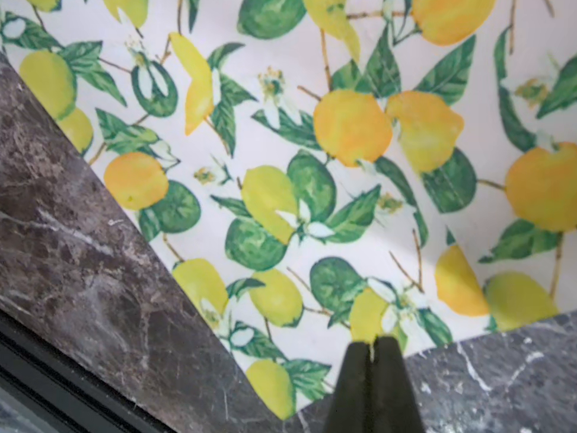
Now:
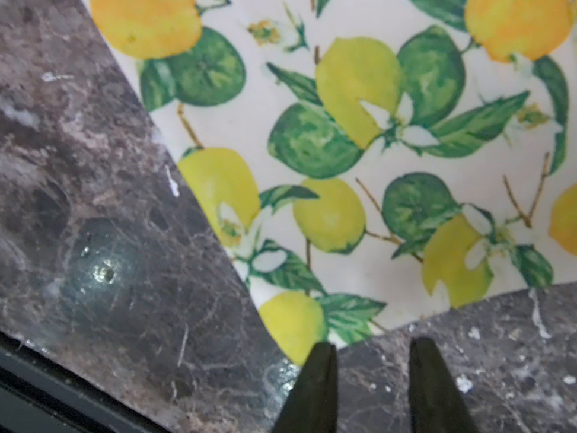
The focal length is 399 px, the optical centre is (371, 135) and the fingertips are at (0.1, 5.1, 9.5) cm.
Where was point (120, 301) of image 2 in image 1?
[181, 371]
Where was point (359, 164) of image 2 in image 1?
[286, 256]
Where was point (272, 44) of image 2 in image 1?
[210, 182]
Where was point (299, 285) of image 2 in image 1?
[267, 354]
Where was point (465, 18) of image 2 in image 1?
[317, 141]
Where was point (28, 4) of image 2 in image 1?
[93, 180]
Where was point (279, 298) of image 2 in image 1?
[255, 365]
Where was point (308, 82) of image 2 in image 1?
[239, 202]
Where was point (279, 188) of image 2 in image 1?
[238, 282]
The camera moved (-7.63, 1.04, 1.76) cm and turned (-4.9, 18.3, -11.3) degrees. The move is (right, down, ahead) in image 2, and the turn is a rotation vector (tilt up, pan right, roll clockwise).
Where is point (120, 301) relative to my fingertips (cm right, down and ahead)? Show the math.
In image 1: (181, 371)
Lens distortion: small
Corrected for the turn = (181, 371) rotated by (4.9, -18.3, 11.3) degrees = (-49, 318)
Disparity in x = -49 - 120 = -169 px
Pixels from centre = -49 - 371 = -420 px
Depth = (focal length * move right - pixels from centre * move ahead) / disparity = (399 * (-7.63) - (-420) * 1.76) / (-169) = (-3044.37 - (-739.2)) / (-169) = -2305.17 / (-169) = 13.6 cm
Right of the camera ≈ -8.6 cm
Down from the camera ≈ 5.3 cm
Offset = (right, down, depth) - fingertips = (-8.6, 5.3, 13.6) - (0.1, 5.1, 9.5) = (-8.7, 0.2, 4.1) cm
Between the fingers? no
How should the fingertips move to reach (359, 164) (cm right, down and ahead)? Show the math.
In image 1: (286, 256)
Lens distortion: small
Corrected for the turn = (286, 256) rotated by (4.9, -18.3, 11.3) degrees = (119, 199)
Disparity in x = 119 - 359 = -240 px
Pixels from centre = 119 - 371 = -252 px
Depth = (focal length * move right - pixels from centre * move ahead) / disparity = (399 * (-7.63) - (-252) * 1.76) / (-240) = (-3044.37 - (-443.52)) / (-240) = -2600.85 / (-240) = 10.8 cm
Right of the camera = (x - centre x) * depth / focal length = (359 - 371) * 10.8 / 399 = -0.3 cm
Down from the camera = (y - centre y) * depth / focal length = (164 - 135) * 10.8 / 399 = 0.8 cm
Offset = (right, down, depth) - fingertips = (-0.3, 0.8, 10.8) - (0.1, 5.1, 9.5) = (-0.4, -4.3, 1.3) cm
Between the fingers? no
